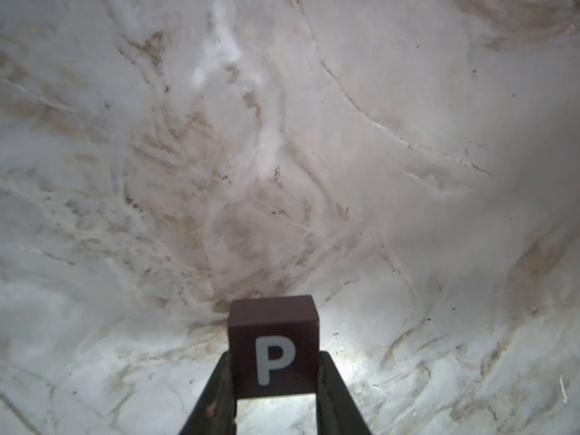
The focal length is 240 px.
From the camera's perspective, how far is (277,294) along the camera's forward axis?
0.383 ft

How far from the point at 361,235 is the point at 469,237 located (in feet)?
0.193

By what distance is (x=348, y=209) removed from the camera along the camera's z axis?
0.120 meters

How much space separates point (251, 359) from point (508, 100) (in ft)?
0.538

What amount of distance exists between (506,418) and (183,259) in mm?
198

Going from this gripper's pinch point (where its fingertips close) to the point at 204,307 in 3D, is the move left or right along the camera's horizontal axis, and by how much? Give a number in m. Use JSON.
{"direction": "left", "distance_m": 0.036}

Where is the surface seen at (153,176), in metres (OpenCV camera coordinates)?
(-0.060, -0.017, 0.105)

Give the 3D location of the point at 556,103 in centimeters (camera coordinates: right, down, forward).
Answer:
(13.5, -5.5, 13.3)

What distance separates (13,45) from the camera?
3.72 inches

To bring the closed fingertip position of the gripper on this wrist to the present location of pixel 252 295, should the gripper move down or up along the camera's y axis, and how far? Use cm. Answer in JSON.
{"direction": "up", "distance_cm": 1.9}

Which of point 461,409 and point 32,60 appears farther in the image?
point 461,409

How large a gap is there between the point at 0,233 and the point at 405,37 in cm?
19.6

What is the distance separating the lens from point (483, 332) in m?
0.136

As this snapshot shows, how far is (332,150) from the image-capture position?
0.383 ft

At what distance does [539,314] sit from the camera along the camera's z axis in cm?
14.0

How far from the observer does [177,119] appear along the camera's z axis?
105mm

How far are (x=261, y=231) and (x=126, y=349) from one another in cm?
8.1

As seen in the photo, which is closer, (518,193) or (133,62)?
(133,62)

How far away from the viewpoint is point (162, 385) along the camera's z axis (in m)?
0.111

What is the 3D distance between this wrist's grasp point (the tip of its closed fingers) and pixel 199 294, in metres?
0.047

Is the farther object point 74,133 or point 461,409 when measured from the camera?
point 461,409

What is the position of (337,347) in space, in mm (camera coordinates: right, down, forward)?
(24, 62, 123)

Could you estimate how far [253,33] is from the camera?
0.108 m

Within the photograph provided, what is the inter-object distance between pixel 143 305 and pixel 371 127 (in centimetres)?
13.1

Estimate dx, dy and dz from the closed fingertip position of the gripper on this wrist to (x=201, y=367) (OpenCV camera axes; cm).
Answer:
(-3.9, 1.4, 2.0)
